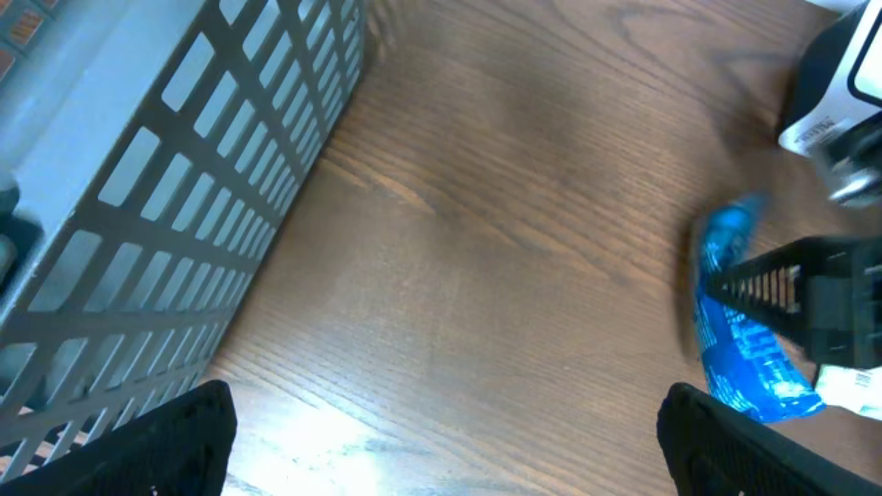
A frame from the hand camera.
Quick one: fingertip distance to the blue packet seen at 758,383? 33.1 centimetres
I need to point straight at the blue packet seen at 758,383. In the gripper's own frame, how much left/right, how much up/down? right 23.0 centimetres / down 15.9 centimetres
